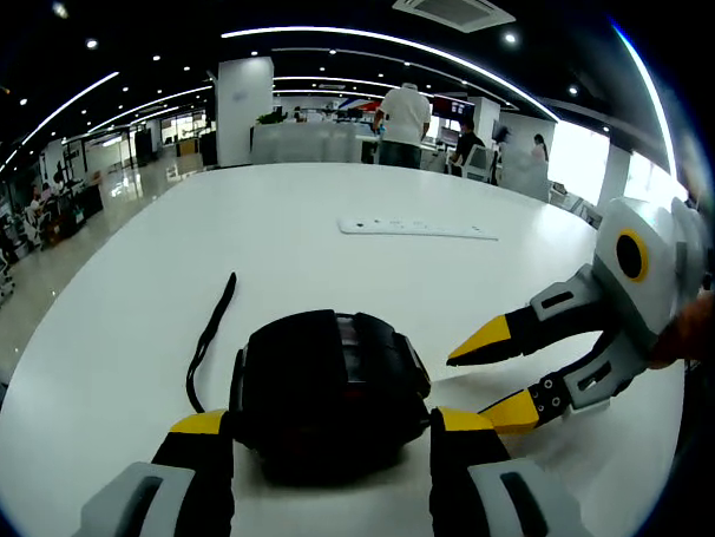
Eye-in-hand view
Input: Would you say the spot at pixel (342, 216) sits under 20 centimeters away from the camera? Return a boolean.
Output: false
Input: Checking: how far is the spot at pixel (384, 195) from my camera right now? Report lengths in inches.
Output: The range from the camera to the spot at pixel (384, 195) is 20.7 inches.
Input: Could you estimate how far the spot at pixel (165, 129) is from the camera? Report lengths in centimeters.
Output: From where the picture was taken, the spot at pixel (165, 129) is about 374.5 centimeters away.
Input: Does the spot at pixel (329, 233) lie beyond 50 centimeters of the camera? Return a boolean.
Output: false
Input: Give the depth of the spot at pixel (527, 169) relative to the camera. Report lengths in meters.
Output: From where the picture was taken, the spot at pixel (527, 169) is about 1.176 meters away.
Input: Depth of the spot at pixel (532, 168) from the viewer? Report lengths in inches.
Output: From where the picture was taken, the spot at pixel (532, 168) is about 46.3 inches away.
